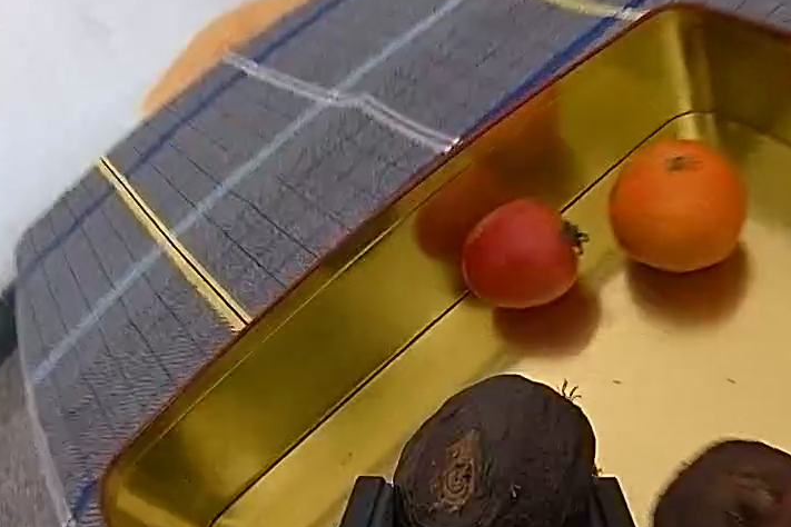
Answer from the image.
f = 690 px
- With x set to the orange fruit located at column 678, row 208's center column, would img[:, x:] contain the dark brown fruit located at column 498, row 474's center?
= no
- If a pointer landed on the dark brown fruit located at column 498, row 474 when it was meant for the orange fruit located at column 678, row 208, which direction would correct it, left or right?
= right
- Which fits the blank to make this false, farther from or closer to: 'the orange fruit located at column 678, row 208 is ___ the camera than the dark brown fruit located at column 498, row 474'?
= closer to
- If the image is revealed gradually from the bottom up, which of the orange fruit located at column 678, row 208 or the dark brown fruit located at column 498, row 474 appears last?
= the orange fruit
